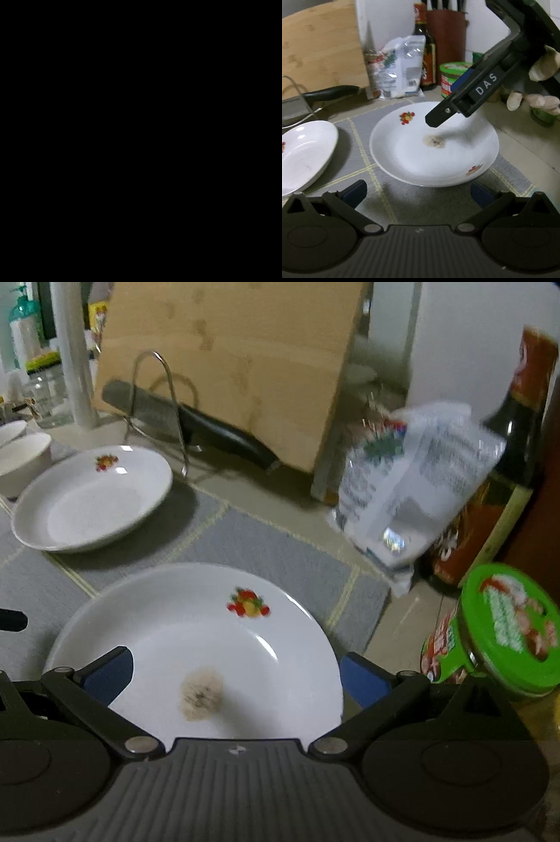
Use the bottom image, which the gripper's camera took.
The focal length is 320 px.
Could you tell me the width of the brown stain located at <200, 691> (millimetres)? about 28 mm
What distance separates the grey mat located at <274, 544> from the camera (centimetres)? about 28.6 cm
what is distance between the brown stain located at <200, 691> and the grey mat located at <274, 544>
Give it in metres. about 0.148 m
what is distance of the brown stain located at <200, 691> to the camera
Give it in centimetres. about 19.6 cm
